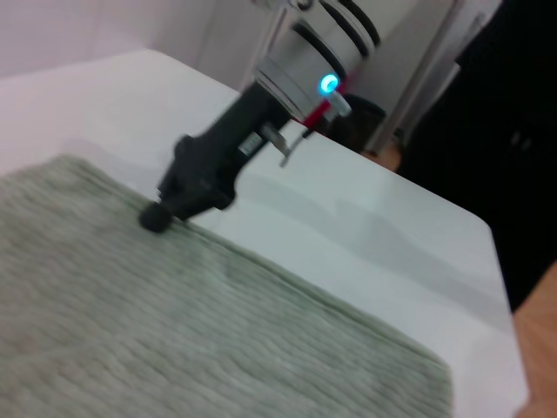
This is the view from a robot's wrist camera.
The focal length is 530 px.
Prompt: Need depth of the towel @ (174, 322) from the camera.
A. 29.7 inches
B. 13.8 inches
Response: B

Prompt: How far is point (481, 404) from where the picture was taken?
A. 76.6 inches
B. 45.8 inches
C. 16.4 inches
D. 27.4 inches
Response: C

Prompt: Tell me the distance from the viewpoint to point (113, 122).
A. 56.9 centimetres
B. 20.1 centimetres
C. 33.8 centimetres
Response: A

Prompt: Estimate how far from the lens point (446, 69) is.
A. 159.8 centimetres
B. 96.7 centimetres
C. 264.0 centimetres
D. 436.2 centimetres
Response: C

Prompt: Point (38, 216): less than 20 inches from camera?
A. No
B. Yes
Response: B

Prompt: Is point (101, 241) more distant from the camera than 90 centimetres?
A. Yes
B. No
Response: B

